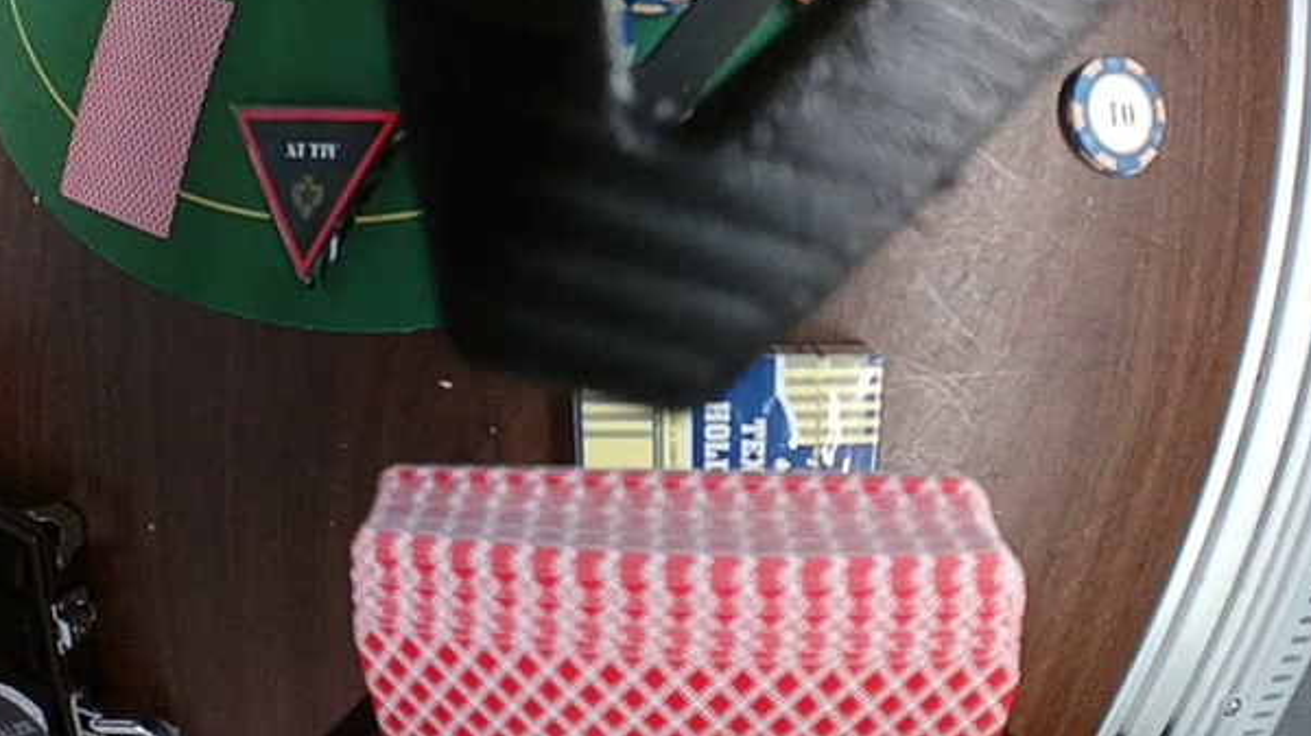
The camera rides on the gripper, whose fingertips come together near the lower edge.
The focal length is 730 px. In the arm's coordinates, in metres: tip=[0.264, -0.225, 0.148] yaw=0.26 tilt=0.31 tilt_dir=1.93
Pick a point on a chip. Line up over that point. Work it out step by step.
Chip: pixel (1113, 103)
Where the gripper would land: (686, 438)
Gap right in the picture ~ 0.144 m
Gap up in the picture ~ 0.112 m
Picture right, in the arm's axes = (cos(yaw), sin(yaw)) = (cos(0.26), sin(0.26)) = (0.966, 0.257)
Picture up, in the arm's axes = (-sin(yaw), cos(yaw)) = (-0.257, 0.966)
Move = gap right * picture right + gap up * picture up = 0.144 * (0.966, 0.257) + 0.112 * (-0.257, 0.966) = (0.110, 0.145) m
Goal = tip + move = (0.264, -0.225) + (0.110, 0.145) = (0.374, -0.080) m
Length of the move = sqrt(0.110**2 + 0.145**2) = 0.182 m
Lined up before the move (within 0.02 m)? 0.182 >= 0.02, so no
